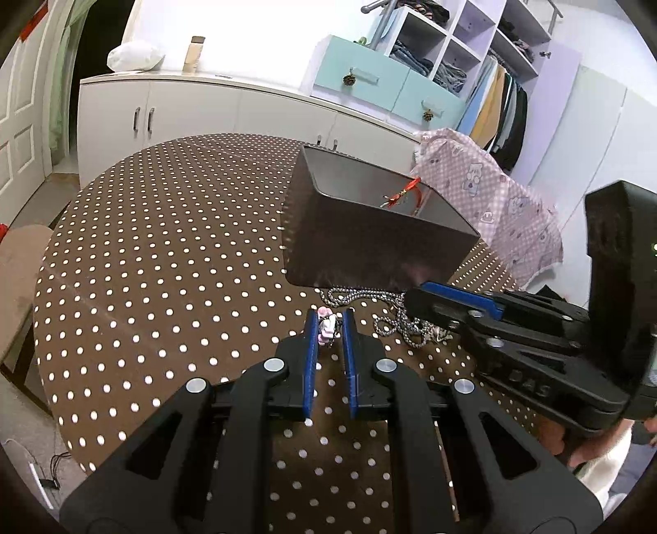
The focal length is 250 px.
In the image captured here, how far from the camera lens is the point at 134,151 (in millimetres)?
731

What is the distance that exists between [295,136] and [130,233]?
86.1cm

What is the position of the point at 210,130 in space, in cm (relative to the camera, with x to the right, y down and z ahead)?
(-44.5, -45.9, 78.8)

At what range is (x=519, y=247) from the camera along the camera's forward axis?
2.823 feet

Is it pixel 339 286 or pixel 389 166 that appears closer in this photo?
pixel 339 286

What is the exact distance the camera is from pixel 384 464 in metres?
0.089

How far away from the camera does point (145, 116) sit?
0.662 meters

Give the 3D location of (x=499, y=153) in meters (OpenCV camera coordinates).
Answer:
(0.936, -0.556, 1.094)

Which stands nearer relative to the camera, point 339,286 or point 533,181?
point 339,286

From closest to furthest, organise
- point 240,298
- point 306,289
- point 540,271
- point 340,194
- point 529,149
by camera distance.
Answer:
1. point 240,298
2. point 306,289
3. point 340,194
4. point 540,271
5. point 529,149

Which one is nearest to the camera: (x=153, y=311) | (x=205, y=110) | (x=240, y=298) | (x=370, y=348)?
(x=370, y=348)

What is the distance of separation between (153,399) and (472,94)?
144.8cm

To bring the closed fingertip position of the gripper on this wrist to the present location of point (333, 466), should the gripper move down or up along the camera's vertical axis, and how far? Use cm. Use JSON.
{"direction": "down", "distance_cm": 6.0}

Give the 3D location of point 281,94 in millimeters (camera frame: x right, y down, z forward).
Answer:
(-173, -572, 772)

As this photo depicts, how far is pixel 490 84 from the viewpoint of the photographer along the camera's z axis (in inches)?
33.73

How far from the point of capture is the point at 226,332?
12.1 centimetres

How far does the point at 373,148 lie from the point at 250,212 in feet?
2.962

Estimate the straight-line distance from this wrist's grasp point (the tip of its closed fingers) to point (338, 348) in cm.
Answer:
2.1

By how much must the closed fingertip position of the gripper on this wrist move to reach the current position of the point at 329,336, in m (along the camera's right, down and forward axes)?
(0.000, 0.006, -0.009)

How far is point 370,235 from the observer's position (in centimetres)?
15.2

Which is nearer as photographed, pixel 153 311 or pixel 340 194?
pixel 153 311

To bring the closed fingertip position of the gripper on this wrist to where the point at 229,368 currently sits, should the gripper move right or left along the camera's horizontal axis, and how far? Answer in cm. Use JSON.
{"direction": "left", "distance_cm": 4.8}

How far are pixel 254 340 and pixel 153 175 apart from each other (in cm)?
20.8

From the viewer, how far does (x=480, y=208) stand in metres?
0.772

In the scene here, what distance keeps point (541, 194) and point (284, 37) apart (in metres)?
1.635

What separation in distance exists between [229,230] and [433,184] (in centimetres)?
102.4

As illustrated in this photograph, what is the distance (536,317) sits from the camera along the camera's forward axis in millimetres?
114
